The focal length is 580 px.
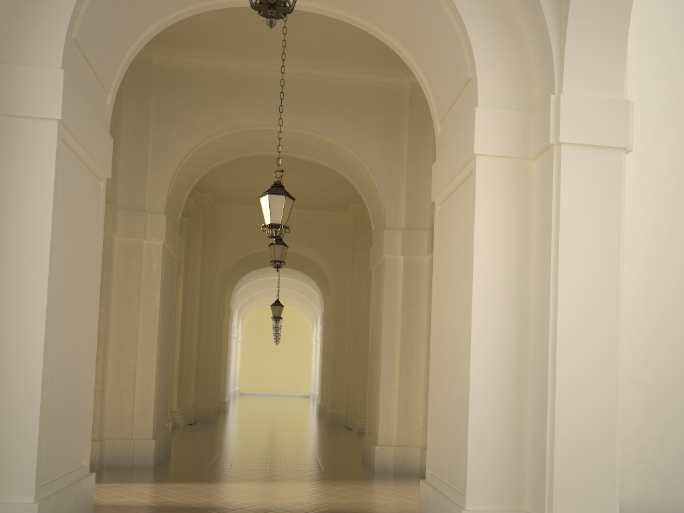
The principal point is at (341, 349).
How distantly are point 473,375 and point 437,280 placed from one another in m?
1.55

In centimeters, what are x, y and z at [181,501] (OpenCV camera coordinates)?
(-187, 178, 683)

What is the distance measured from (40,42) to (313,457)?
25.8 ft

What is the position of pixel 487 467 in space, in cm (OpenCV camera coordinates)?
(128, 104, 516)

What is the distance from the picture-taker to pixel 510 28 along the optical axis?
17.5 feet

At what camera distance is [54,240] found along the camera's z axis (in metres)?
4.91

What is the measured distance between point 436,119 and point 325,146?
397 cm

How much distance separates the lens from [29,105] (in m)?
4.82

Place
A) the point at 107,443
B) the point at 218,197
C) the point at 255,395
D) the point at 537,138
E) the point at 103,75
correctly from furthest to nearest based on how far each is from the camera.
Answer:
the point at 255,395 → the point at 218,197 → the point at 107,443 → the point at 103,75 → the point at 537,138

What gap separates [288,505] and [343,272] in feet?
39.9

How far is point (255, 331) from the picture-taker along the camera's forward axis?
44341mm

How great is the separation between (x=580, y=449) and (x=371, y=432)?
19.4ft

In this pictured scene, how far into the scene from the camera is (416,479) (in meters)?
9.01

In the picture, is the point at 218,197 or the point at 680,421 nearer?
the point at 680,421

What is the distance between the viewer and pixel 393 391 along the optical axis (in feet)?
31.7

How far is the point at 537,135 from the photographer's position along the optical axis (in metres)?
5.18

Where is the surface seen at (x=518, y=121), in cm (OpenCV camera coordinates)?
(159, -206, 528)

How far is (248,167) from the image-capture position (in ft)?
47.6

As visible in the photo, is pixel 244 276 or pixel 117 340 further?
pixel 244 276

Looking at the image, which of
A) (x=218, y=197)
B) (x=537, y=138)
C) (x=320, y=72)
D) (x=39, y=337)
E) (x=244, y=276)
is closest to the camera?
(x=39, y=337)

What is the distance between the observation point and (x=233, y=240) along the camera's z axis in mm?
17918

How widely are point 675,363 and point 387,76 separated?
636 cm
